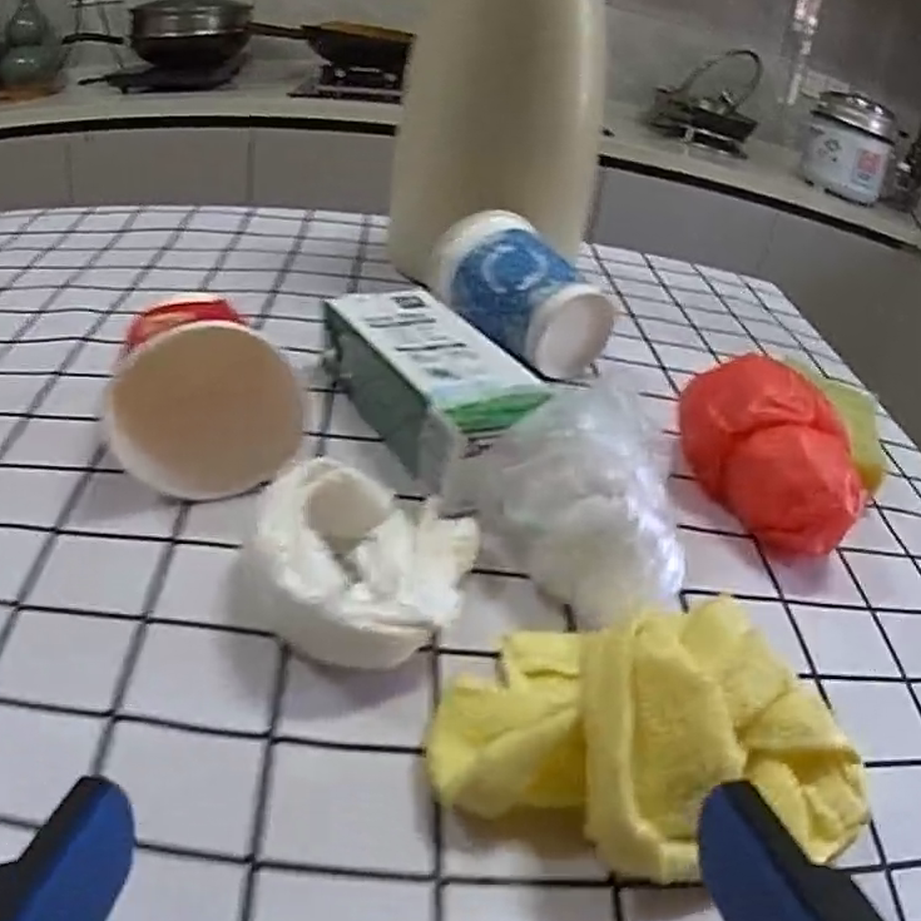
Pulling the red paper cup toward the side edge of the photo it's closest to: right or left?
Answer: left
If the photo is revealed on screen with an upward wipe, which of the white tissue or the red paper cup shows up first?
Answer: the white tissue
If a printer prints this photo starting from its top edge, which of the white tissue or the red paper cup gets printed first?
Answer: the red paper cup
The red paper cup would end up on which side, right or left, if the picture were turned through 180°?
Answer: right
